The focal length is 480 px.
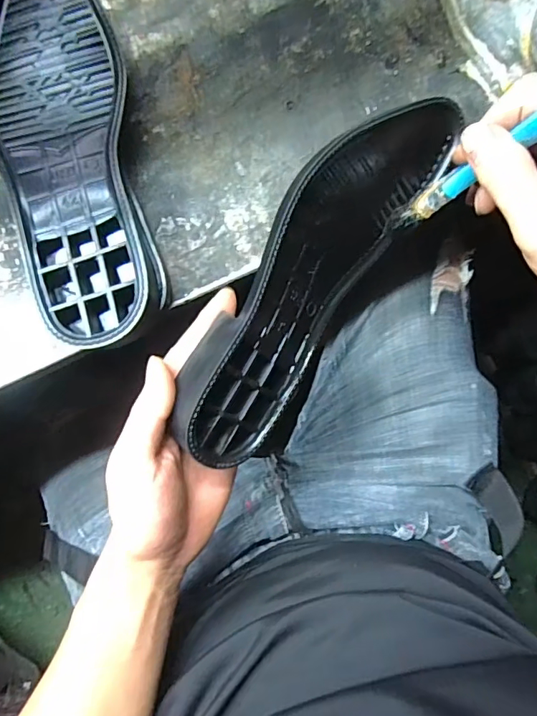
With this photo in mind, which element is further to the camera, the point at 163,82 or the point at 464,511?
the point at 464,511

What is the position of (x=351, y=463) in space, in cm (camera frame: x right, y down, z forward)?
(8.2, 10.4, 48.2)

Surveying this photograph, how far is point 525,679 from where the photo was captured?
0.888 ft

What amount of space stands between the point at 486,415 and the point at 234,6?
16.30 inches

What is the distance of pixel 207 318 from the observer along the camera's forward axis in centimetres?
28.9

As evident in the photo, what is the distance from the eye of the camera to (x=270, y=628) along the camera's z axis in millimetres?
322

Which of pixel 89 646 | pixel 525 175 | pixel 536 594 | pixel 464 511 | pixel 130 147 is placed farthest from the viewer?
pixel 536 594

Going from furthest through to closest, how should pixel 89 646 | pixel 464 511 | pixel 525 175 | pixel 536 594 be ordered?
pixel 536 594, pixel 464 511, pixel 89 646, pixel 525 175

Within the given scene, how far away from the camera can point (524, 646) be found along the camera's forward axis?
0.32 metres

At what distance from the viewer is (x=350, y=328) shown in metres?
0.53

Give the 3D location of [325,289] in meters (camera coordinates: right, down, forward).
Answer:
(0.039, -0.047, 0.329)

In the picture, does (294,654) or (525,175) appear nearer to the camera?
(525,175)

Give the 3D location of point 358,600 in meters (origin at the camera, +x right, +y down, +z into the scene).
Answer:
(0.059, 0.159, 0.325)

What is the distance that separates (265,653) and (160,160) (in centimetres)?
34.4

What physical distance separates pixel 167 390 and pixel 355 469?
10.33 inches

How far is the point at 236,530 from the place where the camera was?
404mm

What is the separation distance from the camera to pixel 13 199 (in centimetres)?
29.3

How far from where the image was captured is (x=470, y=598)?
1.116 ft

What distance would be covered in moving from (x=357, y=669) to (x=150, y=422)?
200mm

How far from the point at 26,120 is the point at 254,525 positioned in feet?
1.14

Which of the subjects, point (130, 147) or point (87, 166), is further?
point (130, 147)

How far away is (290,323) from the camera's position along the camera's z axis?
30.5 cm

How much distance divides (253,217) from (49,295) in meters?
0.15
